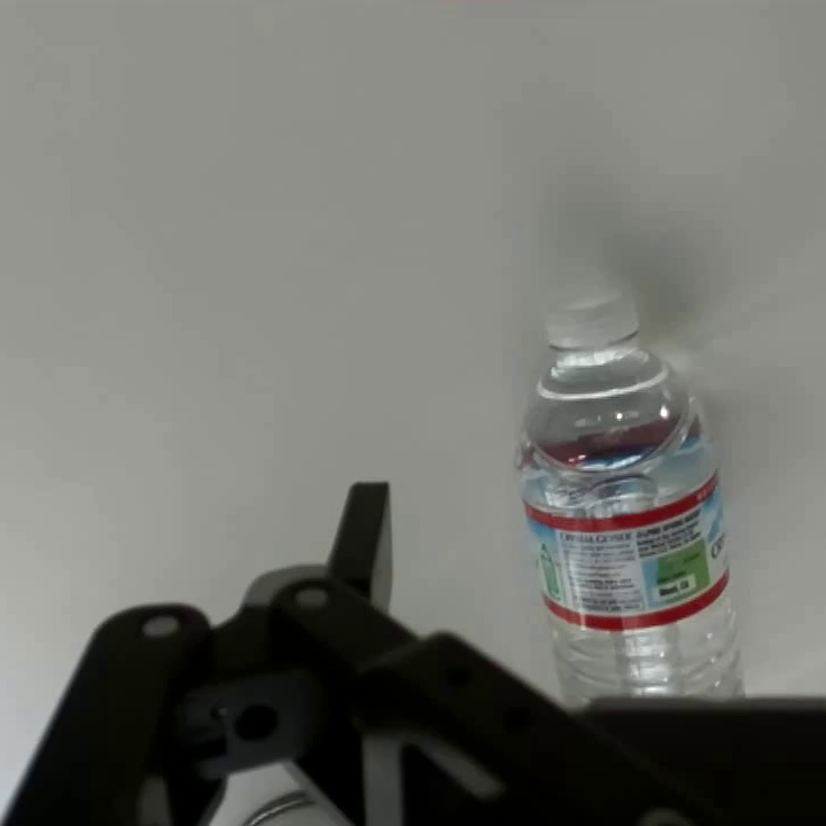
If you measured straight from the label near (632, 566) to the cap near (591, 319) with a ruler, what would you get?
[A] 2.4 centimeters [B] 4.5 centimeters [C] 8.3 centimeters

[C]

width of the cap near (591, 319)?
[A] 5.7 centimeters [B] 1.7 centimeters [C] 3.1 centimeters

[C]

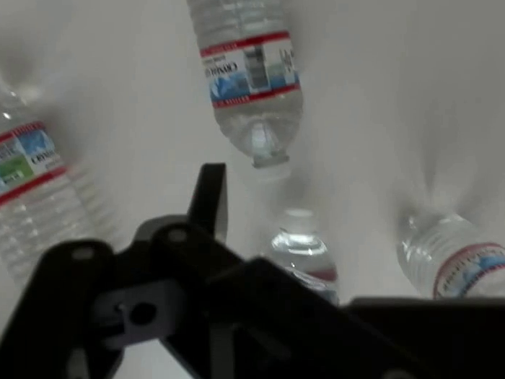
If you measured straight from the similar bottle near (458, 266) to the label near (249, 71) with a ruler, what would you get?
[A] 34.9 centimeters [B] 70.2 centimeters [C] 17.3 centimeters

[C]

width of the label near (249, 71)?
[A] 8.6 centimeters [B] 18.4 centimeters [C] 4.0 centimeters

[C]

